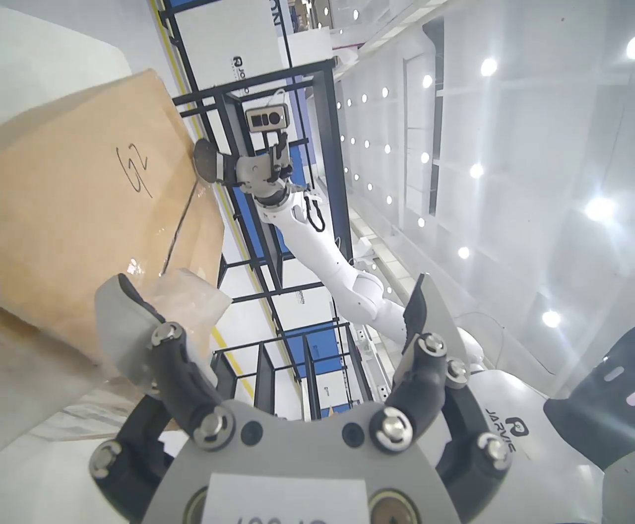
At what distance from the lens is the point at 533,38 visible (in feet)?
8.206

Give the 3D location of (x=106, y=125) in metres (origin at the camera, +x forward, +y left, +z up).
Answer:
(0.162, 0.143, 0.102)

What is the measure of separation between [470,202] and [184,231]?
4977mm

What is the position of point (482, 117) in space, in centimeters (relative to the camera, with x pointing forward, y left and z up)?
(340.5, -271.9, 224.9)

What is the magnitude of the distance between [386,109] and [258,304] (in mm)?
4654

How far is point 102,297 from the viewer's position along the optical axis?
85 millimetres

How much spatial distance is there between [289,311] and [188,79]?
3.208 m

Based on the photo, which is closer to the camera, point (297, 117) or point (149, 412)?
point (149, 412)

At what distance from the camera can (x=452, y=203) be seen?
14.307 feet

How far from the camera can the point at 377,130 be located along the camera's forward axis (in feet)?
17.001

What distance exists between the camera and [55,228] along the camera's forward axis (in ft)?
0.380

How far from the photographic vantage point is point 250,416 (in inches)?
2.42

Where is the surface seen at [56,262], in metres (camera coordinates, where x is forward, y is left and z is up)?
(0.113, 0.126, 0.002)

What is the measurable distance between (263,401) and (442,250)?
4.771 meters

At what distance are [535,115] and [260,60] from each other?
350.2 cm

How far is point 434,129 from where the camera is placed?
13.462ft

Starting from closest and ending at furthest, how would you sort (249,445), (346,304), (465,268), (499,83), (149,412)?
1. (249,445)
2. (149,412)
3. (346,304)
4. (499,83)
5. (465,268)

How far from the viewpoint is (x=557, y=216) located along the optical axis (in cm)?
295.9

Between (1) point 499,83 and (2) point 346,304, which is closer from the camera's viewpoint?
(2) point 346,304

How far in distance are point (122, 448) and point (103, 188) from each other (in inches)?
6.45

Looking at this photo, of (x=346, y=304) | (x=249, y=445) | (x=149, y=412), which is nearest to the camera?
(x=249, y=445)

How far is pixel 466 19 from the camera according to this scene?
303.2 cm

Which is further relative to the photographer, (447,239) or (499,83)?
(447,239)
